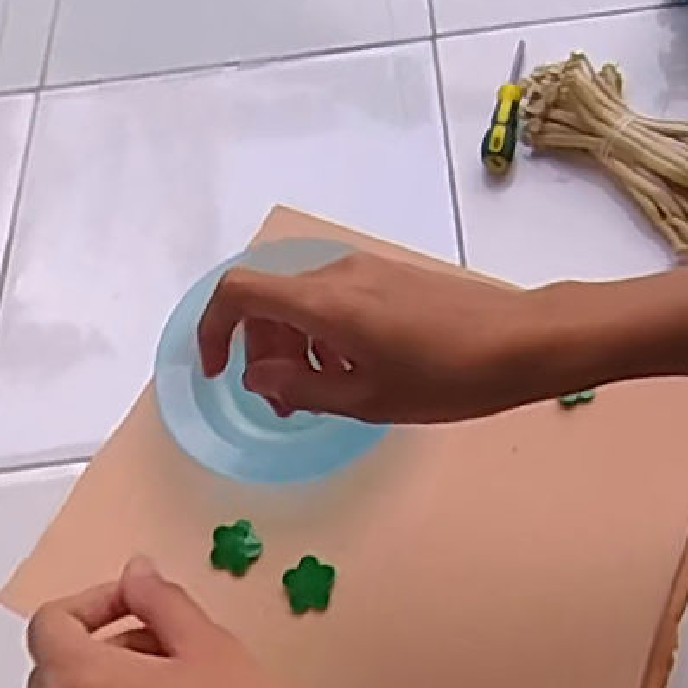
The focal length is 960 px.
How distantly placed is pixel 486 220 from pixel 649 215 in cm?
14.0

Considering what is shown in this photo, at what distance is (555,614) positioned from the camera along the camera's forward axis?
0.44 metres

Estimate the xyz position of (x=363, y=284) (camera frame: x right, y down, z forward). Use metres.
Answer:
(0.008, -0.022, 0.345)

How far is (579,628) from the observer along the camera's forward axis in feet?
1.43

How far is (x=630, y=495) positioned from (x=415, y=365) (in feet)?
0.54

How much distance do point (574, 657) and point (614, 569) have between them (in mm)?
42

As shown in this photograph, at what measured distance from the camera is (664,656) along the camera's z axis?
1.363 feet

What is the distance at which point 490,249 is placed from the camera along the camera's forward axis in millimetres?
812

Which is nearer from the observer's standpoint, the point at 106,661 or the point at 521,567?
the point at 106,661

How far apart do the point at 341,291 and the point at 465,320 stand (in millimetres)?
45

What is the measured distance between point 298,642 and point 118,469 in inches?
4.67

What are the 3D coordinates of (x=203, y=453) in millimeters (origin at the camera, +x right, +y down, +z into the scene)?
(-63, 49, 474)

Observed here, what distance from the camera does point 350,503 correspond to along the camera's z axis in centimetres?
46.9

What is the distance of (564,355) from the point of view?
34.1 centimetres

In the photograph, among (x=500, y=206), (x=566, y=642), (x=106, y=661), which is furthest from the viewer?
(x=500, y=206)

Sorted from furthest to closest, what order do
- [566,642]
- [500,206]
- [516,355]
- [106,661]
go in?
[500,206] → [566,642] → [516,355] → [106,661]

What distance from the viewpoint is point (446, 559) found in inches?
18.05

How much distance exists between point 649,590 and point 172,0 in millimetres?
1221

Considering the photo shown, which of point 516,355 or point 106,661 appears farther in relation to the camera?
point 516,355

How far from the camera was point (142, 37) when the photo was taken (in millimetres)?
1476

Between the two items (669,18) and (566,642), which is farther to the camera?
(669,18)

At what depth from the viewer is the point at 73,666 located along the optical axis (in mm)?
305

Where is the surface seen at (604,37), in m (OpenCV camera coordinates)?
(0.260, -0.307, 0.912)
